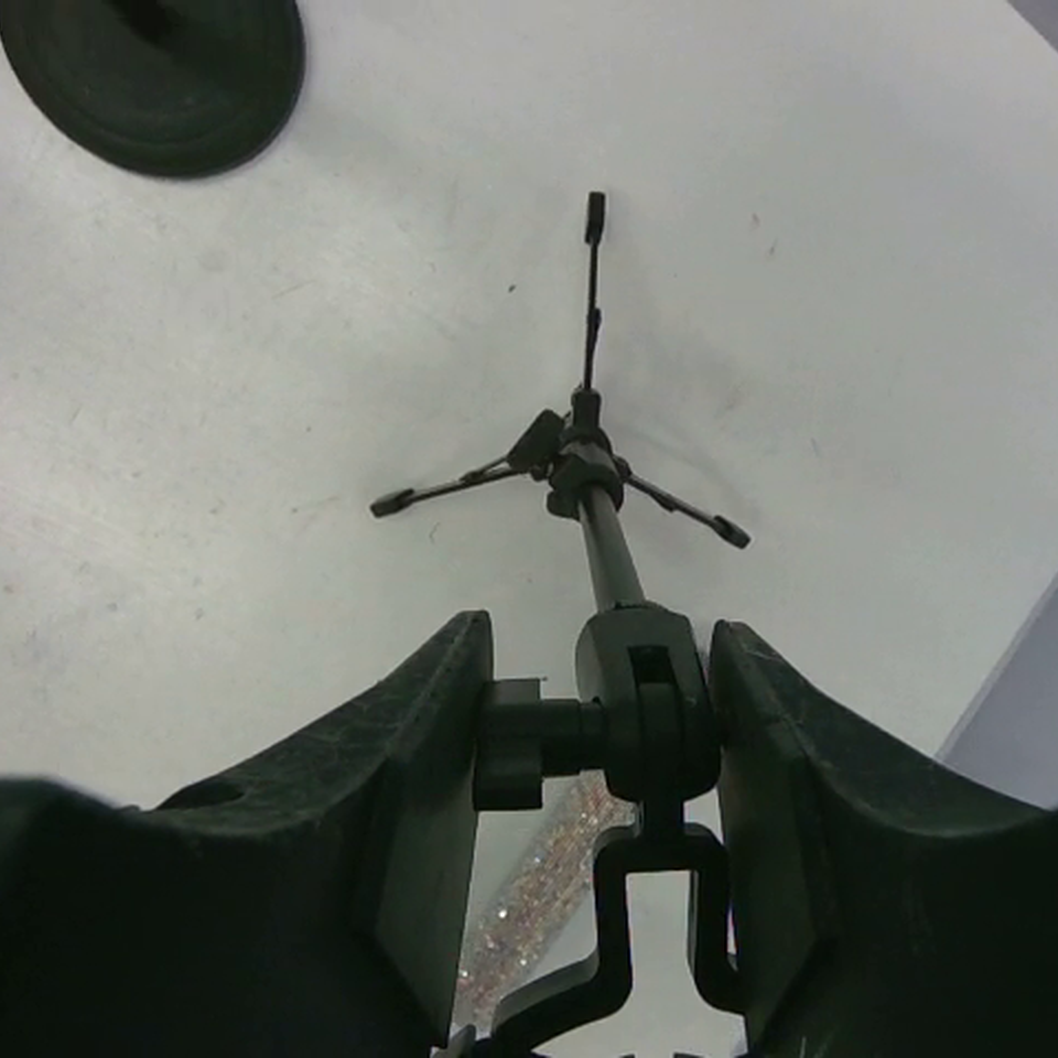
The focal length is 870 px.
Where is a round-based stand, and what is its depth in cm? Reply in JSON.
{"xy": [166, 87], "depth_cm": 35.1}
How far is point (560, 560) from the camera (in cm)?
45.0
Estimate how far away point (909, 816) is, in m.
0.067
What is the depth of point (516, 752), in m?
0.123
